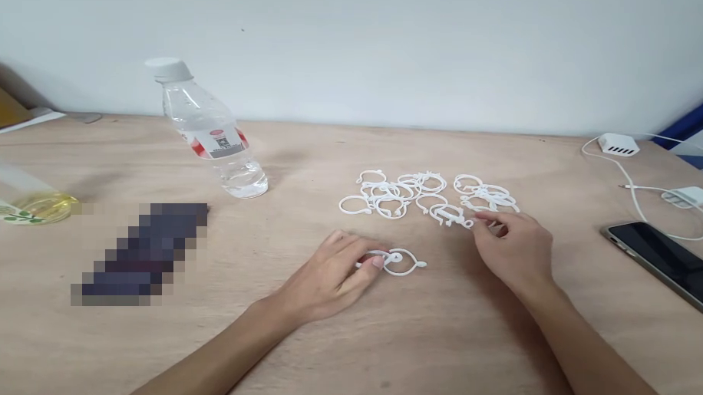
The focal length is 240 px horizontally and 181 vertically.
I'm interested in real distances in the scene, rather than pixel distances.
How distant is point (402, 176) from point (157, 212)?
367mm

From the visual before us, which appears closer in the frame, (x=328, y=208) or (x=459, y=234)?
(x=459, y=234)

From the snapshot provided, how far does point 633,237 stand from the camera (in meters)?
0.541

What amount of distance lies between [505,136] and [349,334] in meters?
0.594

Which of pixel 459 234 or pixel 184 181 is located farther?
pixel 184 181

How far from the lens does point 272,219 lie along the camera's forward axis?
1.149ft

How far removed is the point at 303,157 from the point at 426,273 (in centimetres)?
34.1

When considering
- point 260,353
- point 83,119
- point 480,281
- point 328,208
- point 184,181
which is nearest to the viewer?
point 260,353

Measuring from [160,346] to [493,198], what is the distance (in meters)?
0.471

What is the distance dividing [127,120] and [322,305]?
2.387 feet

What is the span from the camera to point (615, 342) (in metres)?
0.222

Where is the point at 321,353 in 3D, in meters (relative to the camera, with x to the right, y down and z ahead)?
(-0.028, 0.196, 0.224)

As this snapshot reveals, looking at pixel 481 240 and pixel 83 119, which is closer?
pixel 481 240

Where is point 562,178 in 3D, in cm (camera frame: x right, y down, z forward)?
(39.4, -4.7, 42.2)

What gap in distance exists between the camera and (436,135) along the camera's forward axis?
1.696ft

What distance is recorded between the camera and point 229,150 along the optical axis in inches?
11.82

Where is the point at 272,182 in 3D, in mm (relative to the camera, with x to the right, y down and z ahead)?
(-136, -36, 421)

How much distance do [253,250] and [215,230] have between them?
0.072m

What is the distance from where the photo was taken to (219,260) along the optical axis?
12.05 inches

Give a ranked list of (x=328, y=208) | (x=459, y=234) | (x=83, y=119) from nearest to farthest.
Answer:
(x=459, y=234) < (x=328, y=208) < (x=83, y=119)

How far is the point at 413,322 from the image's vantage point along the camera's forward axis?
0.787 feet

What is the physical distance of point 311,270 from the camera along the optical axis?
9.02 inches

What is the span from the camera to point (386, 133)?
1.707 feet
